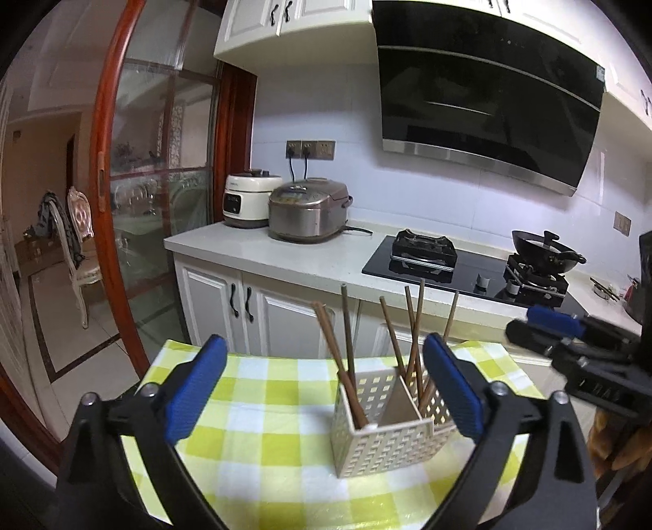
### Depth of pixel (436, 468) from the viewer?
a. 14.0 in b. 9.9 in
b.

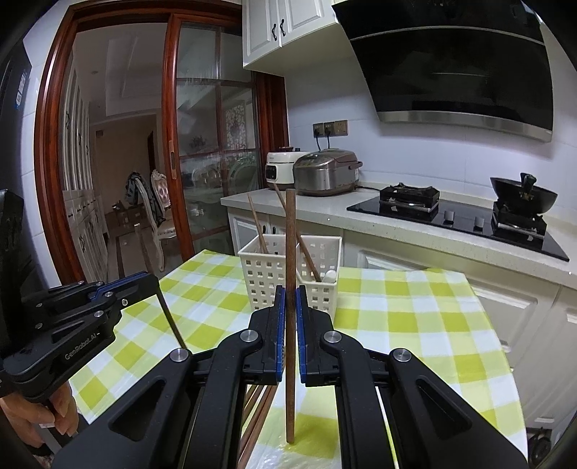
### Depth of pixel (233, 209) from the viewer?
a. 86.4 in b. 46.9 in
b.

